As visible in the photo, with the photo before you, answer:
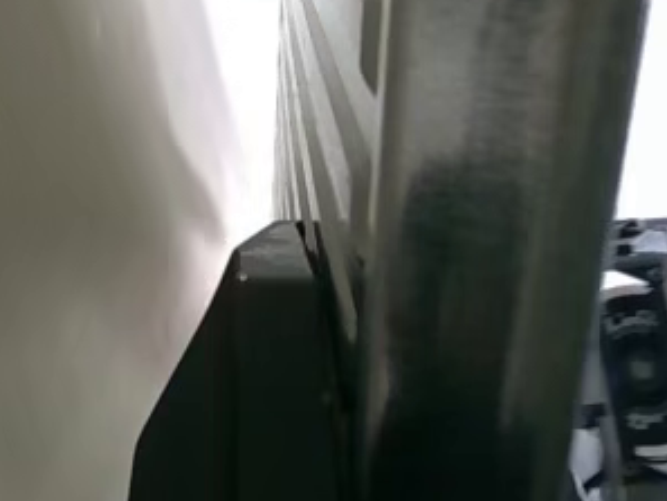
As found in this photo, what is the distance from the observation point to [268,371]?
67 mm

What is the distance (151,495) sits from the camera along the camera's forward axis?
6.3 centimetres

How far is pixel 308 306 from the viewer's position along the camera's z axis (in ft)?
0.238

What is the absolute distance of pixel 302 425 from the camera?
0.064m

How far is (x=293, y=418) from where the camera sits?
0.064 meters

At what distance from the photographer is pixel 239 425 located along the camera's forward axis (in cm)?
6.4
